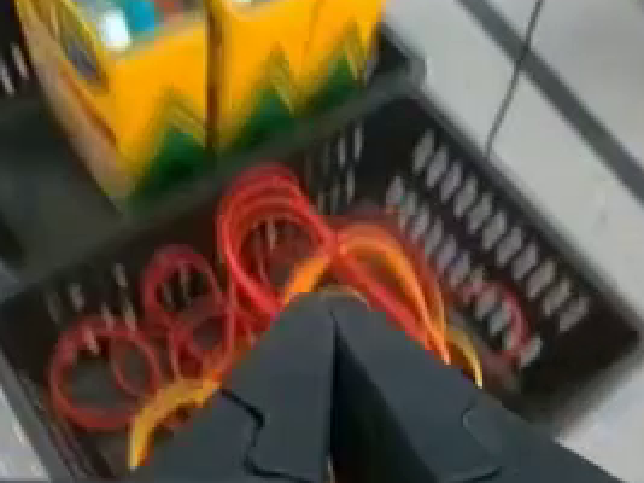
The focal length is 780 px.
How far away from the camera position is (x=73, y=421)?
23.1 centimetres

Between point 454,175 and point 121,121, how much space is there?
10.9 cm

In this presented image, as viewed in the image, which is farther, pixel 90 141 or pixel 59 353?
pixel 90 141

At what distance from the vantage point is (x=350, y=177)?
27.3 centimetres

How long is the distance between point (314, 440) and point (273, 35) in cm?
16.9

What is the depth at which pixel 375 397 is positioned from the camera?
7.9cm

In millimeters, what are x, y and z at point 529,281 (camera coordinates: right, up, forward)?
(65, -12, 253)

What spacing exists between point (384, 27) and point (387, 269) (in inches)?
3.31

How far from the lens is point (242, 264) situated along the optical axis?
24.4cm

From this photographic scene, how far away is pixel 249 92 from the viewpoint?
9.21 inches

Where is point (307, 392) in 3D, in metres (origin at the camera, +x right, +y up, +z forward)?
(-0.002, -0.014, 0.076)

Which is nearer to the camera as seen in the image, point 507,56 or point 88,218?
point 88,218

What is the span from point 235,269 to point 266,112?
0.052m

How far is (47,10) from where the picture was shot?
0.215m

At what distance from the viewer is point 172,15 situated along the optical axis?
0.196 meters

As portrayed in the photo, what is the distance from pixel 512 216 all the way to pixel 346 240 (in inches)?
2.06

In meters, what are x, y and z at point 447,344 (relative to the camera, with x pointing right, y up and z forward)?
(0.039, -0.032, 0.257)

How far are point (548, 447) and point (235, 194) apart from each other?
0.570 ft

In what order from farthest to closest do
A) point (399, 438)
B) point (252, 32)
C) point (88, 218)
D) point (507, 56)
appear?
1. point (507, 56)
2. point (88, 218)
3. point (252, 32)
4. point (399, 438)

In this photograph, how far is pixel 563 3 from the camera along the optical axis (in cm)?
186.5

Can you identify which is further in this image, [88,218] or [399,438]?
[88,218]

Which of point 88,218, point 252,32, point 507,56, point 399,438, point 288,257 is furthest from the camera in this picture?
point 507,56

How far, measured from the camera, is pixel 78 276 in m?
0.210
